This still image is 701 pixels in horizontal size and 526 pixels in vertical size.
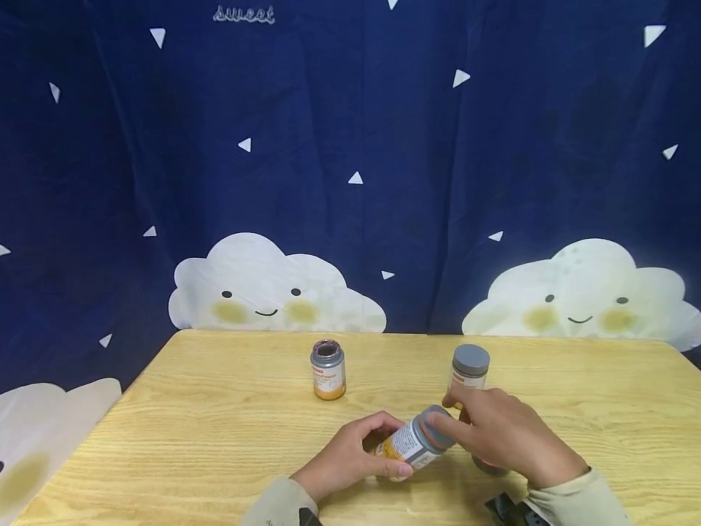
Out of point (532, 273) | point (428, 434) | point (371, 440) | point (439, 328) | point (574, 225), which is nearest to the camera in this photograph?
point (428, 434)

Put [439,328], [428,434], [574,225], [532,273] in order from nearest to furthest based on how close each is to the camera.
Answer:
[428,434], [574,225], [532,273], [439,328]

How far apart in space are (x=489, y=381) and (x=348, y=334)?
0.928ft

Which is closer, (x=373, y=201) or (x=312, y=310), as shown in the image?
(x=373, y=201)

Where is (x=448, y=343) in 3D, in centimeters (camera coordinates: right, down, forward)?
(19.1, 17.6, 67.8)

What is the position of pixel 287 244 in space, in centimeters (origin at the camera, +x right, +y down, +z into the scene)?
(-11.2, -3.6, 62.9)

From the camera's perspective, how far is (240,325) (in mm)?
730

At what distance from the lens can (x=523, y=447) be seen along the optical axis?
0.294 meters

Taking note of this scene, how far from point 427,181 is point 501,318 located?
13.38 inches

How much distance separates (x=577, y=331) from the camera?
669 millimetres

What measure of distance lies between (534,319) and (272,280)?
51.3 centimetres

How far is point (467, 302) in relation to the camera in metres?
0.649

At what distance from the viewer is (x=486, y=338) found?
68.9 cm

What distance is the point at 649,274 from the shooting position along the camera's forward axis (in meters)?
0.587

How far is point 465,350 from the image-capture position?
50.9 cm

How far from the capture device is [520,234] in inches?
22.63

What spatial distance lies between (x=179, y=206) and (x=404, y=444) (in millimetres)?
526

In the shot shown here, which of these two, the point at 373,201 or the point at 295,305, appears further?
the point at 295,305

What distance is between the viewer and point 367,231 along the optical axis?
59.8 centimetres

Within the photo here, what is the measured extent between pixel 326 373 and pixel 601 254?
1.679 ft

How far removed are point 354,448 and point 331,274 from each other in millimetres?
322

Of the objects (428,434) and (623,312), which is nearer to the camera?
(428,434)

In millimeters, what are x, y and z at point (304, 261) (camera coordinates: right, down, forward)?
(-84, -2, 643)
